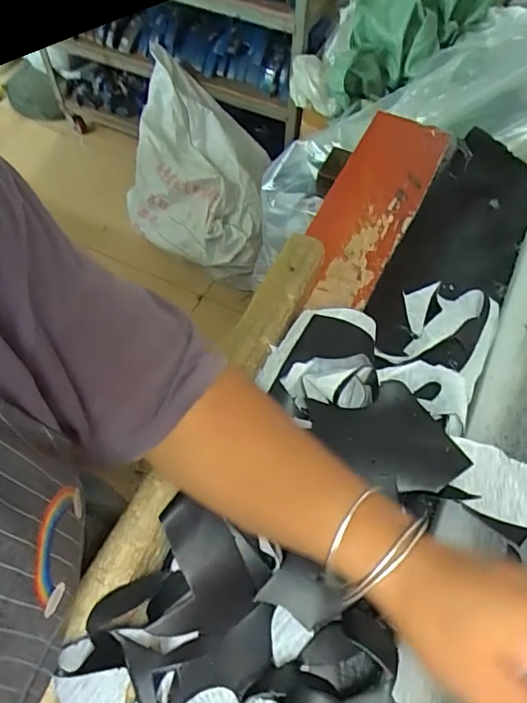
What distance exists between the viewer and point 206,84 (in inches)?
56.00

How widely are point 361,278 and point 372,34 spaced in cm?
86.3

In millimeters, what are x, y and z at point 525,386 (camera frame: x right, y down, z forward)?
(254, 34, 494)

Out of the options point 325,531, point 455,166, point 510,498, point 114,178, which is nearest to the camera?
point 325,531

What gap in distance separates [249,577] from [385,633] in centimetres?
11.1

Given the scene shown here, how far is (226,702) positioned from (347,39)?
125.2 centimetres

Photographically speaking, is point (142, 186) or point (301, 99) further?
point (142, 186)

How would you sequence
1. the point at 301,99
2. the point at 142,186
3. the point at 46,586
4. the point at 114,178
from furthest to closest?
the point at 114,178 → the point at 142,186 → the point at 301,99 → the point at 46,586

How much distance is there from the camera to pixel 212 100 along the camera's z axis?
143.8 cm

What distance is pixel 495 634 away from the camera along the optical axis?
249 mm

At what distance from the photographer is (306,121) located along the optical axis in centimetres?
127.7

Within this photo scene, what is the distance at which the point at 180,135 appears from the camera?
4.901ft

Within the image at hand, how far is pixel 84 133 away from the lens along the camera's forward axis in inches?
70.49

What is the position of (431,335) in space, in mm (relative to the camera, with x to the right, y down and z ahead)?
(180, -18, 549)

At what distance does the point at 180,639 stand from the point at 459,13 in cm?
128.6

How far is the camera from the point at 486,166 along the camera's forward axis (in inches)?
25.97

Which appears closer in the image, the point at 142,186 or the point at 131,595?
the point at 131,595

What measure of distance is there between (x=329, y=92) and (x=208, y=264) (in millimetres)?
636

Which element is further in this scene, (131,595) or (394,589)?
(131,595)

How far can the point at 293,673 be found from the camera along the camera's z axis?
0.387 m

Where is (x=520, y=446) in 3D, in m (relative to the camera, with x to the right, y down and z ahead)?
(0.234, 0.086, 0.464)

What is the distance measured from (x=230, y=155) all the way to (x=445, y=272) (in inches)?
41.89

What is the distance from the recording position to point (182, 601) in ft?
1.289
